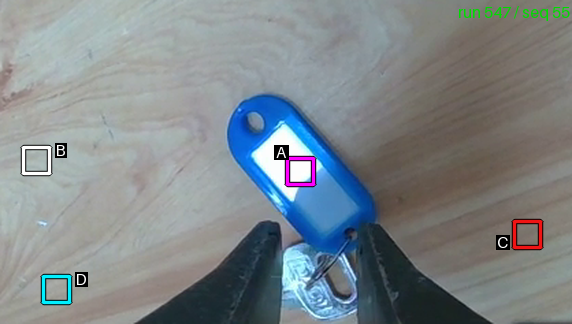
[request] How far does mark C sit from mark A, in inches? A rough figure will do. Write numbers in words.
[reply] two inches
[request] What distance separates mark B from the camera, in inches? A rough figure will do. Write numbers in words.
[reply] seven inches
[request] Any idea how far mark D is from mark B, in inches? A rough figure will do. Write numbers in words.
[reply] two inches
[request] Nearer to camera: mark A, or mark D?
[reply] mark A
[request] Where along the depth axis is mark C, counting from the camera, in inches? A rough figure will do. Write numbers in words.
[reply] six inches
